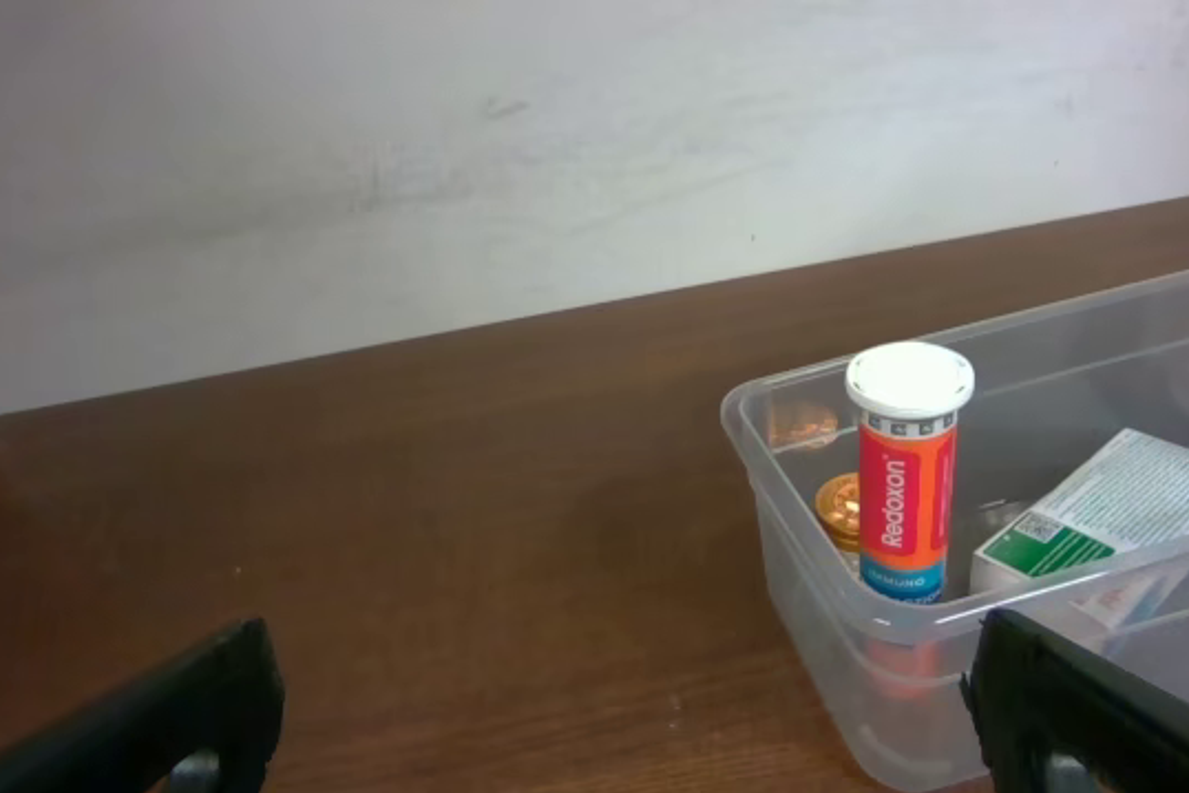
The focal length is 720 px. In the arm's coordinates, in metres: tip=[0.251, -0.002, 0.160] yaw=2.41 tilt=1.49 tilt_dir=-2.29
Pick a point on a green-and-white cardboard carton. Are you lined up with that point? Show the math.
Green-and-white cardboard carton: at (1128, 509)
Going straight down, the gripper lands: below the image
Error right in the image ≈ 0.187 m
Error up in the image ≈ 0.165 m
Image right, in the arm's axes = (cos(yaw), sin(yaw)) = (cos(2.41), sin(2.41)) = (-0.744, 0.668)
Image up, in the arm's axes = (-sin(yaw), cos(yaw)) = (-0.668, -0.744)
Move = error right * image right + error up * image up = 0.187 * (-0.744, 0.668) + 0.165 * (-0.668, -0.744) = (-0.249, 0.002) m
Goal = tip + move = (0.251, -0.002) + (-0.249, 0.002) = (0.002, 0.000) m
Distance to move = sqrt((-0.249)^2 + 0.002^2) = 0.249 m
Lined up (within 0.02 m)? 0.249 >= 0.02, so no
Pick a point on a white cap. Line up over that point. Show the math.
White cap: at (911, 383)
Going straight down, the gripper lands: below the image
Error right in the image ≈ 0.076 m
Error up in the image ≈ 0.113 m
Image right, in the arm's axes = (cos(yaw), sin(yaw)) = (cos(2.41), sin(2.41)) = (-0.744, 0.668)
Image up, in the arm's axes = (-sin(yaw), cos(yaw)) = (-0.668, -0.744)
Move = error right * image right + error up * image up = 0.076 * (-0.744, 0.668) + 0.113 * (-0.668, -0.744) = (-0.132, -0.033) m
Goal = tip + move = (0.251, -0.002) + (-0.132, -0.033) = (0.119, -0.035) m
Distance to move = sqrt((-0.132)^2 + (-0.033)^2) = 0.136 m
Lined up before the move (within 0.02 m)? 0.136 >= 0.02, so no
